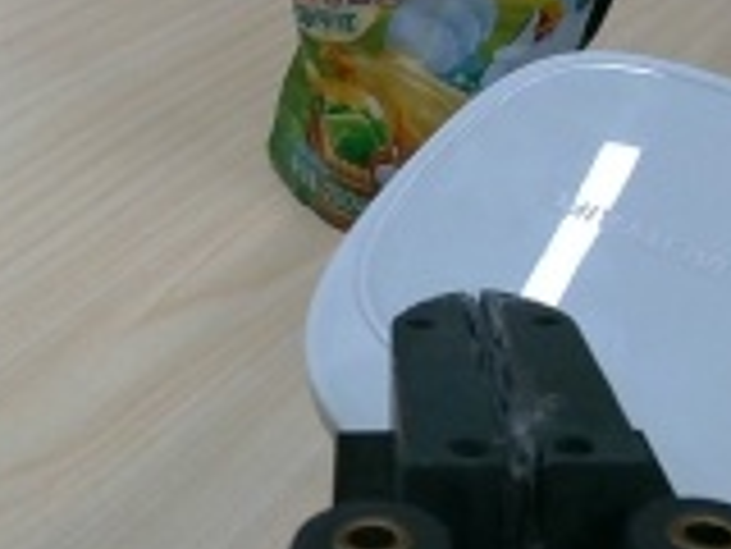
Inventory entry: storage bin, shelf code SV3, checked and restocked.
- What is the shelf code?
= SV3
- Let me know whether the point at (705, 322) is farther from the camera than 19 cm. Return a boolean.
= False
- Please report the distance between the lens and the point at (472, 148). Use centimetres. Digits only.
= 16
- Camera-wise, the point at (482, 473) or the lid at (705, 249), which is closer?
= point at (482, 473)
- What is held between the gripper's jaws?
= Nothing; they look closed
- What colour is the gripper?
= Black
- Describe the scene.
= A black gripper reaches over a pale, glossy rounded object with a bright strip of light reflected on it. Behind it is a colourful, mostly green and yellow printed package. Both are on a light wood-grain surface.
